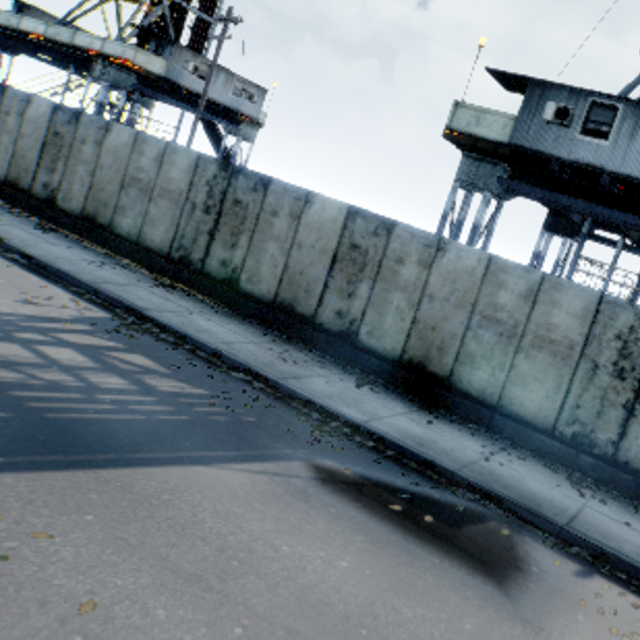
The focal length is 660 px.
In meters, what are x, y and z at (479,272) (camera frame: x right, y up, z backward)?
(3.35, 0.99, -13.33)

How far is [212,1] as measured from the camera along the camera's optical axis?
40.7 m

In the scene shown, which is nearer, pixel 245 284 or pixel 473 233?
pixel 245 284

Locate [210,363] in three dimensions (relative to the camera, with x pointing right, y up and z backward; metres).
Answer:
(-1.90, -0.79, -12.97)

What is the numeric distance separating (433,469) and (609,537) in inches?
113

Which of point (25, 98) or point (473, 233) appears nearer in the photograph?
point (473, 233)

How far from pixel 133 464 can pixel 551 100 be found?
524 inches

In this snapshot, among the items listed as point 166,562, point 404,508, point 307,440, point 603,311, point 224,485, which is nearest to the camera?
point 166,562

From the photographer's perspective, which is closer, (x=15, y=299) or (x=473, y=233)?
(x=15, y=299)

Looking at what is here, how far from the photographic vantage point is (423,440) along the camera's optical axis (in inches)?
451

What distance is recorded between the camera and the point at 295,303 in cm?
1601

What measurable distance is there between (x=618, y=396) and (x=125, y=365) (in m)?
8.63

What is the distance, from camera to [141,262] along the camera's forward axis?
18908 mm

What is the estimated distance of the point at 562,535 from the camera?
368 inches

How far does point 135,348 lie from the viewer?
1254cm

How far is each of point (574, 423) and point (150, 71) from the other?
28549mm

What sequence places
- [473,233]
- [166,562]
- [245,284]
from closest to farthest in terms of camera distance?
[166,562]
[245,284]
[473,233]

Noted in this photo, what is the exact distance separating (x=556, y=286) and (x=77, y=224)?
1402 cm

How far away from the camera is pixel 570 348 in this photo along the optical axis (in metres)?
12.2

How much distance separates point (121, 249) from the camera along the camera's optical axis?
19.4m

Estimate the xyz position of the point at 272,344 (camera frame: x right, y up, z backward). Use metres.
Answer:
(-0.90, -0.53, -14.93)

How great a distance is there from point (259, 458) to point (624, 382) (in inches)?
269

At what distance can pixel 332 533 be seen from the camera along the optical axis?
7.85 meters
